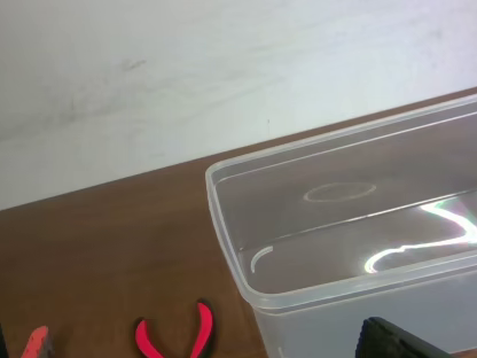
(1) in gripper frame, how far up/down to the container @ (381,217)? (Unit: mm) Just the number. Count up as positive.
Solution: -104
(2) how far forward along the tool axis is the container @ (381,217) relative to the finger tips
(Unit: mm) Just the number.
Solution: 267
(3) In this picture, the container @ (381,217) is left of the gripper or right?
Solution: right
